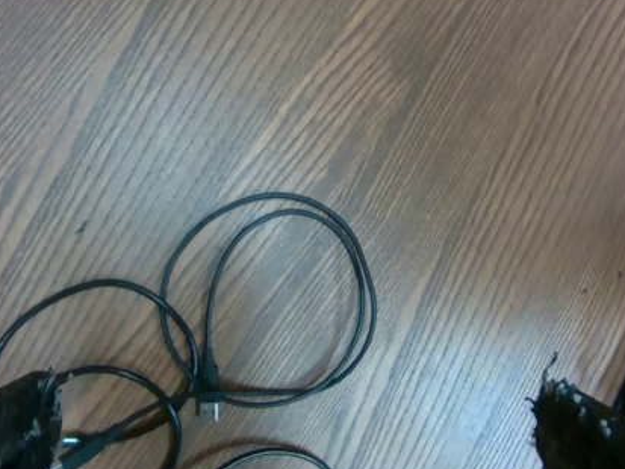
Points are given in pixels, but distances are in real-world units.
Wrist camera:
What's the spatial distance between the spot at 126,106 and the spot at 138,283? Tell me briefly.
It comes to 124 millimetres.
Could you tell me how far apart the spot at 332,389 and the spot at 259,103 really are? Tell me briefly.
Approximately 218 millimetres.
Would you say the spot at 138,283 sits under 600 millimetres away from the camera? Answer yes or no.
Yes
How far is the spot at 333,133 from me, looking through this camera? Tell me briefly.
Its depth is about 372 millimetres.
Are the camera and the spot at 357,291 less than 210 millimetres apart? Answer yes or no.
No
